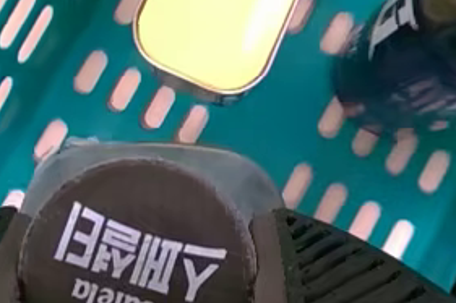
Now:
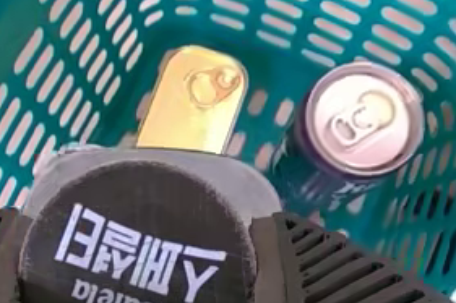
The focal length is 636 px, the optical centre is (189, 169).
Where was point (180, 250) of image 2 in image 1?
moved
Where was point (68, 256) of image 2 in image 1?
moved
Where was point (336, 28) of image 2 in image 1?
out of view
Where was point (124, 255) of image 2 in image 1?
moved
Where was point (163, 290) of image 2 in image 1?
moved
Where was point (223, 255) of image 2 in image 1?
moved
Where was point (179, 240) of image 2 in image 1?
moved
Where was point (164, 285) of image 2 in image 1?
moved
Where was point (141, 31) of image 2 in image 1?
out of view
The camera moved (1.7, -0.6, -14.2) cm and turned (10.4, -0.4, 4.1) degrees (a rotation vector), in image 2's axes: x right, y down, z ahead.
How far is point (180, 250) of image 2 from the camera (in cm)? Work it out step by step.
Match in image 1: it moved, so can't triangulate
Depth ≈ 10.4 cm
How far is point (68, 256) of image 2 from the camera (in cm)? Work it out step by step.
Match in image 1: it moved, so can't triangulate
Depth ≈ 10.4 cm
